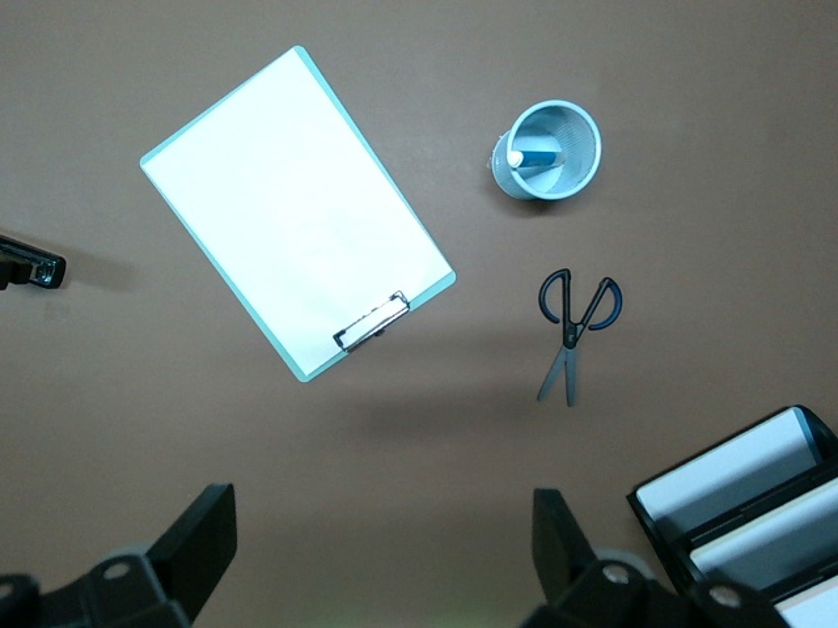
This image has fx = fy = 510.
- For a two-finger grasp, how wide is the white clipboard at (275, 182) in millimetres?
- 220 mm
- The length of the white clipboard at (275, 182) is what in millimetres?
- 309 mm
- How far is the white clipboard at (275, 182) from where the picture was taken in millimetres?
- 564 mm
